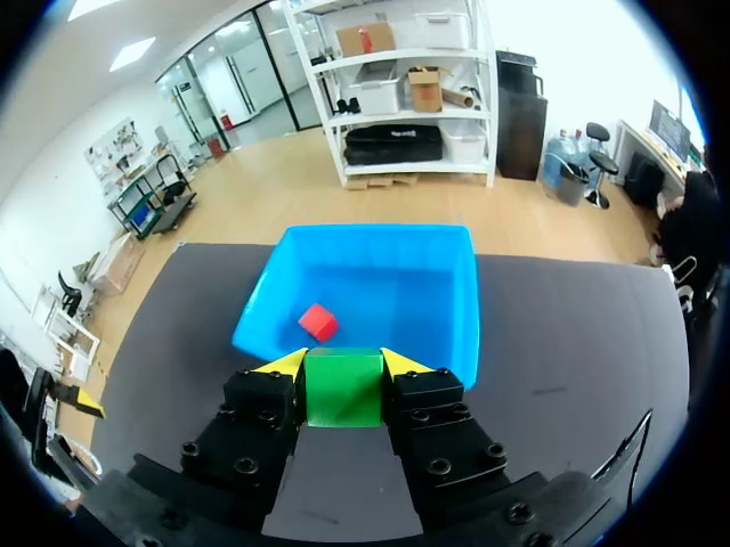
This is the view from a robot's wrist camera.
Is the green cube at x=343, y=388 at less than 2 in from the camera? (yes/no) no
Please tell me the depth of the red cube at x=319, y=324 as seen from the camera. Maybe 10.0 in.
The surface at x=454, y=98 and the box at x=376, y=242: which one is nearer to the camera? The box at x=376, y=242, it seems.
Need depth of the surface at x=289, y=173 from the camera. Estimated at 86.6 in.
